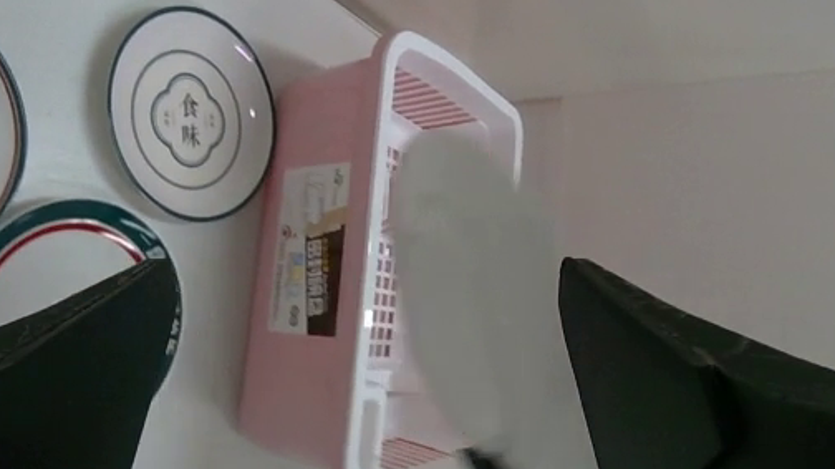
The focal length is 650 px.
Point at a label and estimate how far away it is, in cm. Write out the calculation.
Location: (310, 242)
Endpoints: (302, 333), (317, 166)
Span in pixels = √((317 - 302)² + (333 - 166)²) = 168 px
True span ≈ 14.6 cm
Depth = focal length × true span / span in pixels = 650 × 14.6 / 168 = 56.5 cm
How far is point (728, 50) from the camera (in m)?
0.79
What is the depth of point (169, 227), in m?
0.53
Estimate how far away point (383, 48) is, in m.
0.55
